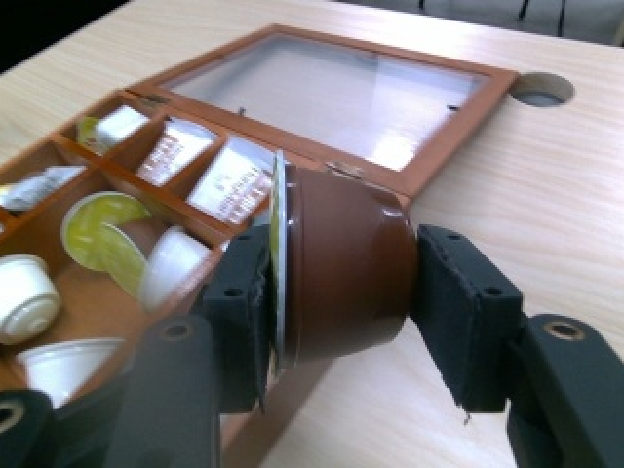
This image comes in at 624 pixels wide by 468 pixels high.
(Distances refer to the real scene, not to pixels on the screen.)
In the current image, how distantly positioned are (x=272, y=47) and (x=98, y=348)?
0.347 metres

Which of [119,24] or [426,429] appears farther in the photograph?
[119,24]

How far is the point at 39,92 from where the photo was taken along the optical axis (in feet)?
1.516

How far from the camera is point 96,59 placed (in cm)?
49.1

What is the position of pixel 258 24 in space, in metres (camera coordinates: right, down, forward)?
(-0.062, -0.243, 0.489)

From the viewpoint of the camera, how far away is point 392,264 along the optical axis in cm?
9.3

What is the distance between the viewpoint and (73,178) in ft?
0.907

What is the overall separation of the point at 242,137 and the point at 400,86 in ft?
0.536

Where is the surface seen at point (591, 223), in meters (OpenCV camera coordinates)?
(0.170, -0.006, 0.258)

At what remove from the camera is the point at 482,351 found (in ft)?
0.246

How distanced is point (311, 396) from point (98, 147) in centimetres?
24.1

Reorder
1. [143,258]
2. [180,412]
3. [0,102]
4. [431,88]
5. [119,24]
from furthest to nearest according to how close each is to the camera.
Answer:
1. [119,24]
2. [0,102]
3. [431,88]
4. [143,258]
5. [180,412]

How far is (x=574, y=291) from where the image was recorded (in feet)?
0.761

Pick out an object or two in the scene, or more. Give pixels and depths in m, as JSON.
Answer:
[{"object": "brown capsule", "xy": [340, 268], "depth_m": 0.087}]

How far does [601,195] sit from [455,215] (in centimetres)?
9.2

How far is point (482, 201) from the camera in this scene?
0.919ft

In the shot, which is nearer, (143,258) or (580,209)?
(143,258)

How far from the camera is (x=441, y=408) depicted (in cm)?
20.4
